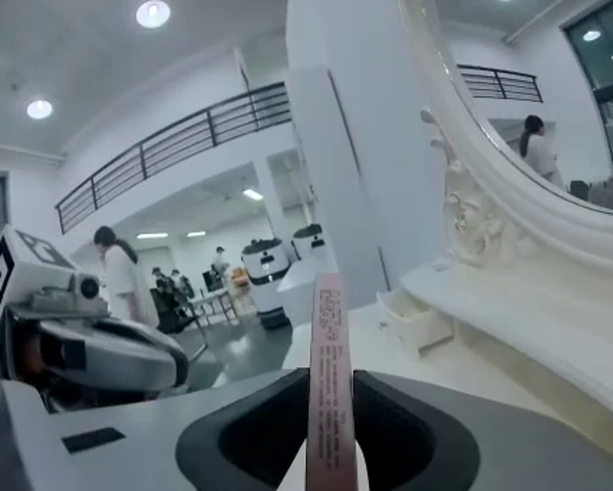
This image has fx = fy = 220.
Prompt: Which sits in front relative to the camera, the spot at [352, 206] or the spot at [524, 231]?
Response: The spot at [524, 231].

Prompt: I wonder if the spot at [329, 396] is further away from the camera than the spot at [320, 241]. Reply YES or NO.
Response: NO.

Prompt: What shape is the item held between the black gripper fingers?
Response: It is long, narrow and rectangular, like a slim box.

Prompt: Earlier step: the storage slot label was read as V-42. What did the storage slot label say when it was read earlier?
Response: The storage slot label said V-42.

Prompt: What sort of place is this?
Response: A bright indoor workspace with an upper balcony

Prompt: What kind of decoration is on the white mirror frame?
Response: It has ornate carved scrollwork along its side.

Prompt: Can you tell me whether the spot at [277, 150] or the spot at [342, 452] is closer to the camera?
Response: The spot at [342, 452].

